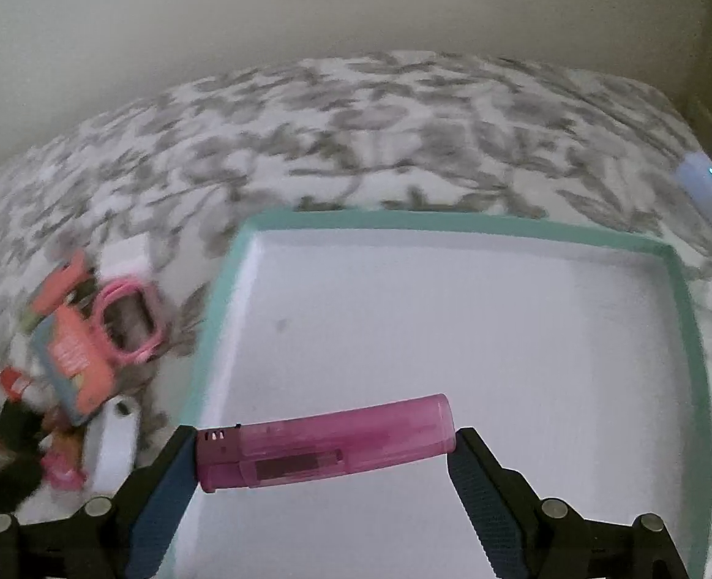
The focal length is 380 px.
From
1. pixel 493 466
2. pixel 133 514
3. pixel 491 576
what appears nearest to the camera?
pixel 133 514

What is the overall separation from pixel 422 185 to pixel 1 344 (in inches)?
16.94

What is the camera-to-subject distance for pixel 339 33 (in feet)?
1.37

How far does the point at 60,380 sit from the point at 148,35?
1.666 ft

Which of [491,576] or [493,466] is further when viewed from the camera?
[491,576]

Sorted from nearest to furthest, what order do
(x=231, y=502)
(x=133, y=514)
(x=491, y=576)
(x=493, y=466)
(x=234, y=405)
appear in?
(x=133, y=514) → (x=493, y=466) → (x=491, y=576) → (x=231, y=502) → (x=234, y=405)

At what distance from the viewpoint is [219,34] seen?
414mm

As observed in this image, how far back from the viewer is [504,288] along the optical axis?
21.6 cm

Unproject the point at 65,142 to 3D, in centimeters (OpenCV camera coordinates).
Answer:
(-47.5, -26.6, 45.9)

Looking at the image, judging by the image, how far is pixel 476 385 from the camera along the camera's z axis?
0.19m

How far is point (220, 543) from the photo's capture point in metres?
0.16

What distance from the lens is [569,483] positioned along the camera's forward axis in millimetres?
154

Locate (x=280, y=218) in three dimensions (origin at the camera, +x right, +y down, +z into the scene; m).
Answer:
(-0.047, -0.045, 0.233)

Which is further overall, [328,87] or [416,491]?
[328,87]

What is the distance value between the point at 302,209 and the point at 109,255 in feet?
0.50

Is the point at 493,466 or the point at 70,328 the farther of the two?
the point at 70,328

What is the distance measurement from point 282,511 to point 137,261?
0.20m

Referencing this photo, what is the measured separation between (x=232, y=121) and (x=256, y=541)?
1.236 ft

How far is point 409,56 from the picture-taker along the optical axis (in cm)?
38.4

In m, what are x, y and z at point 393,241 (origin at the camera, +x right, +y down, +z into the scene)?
(0.024, -0.030, 0.237)

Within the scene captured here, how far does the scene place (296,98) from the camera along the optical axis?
35.9 cm

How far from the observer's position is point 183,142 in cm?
35.4

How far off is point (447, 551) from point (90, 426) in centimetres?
21.4
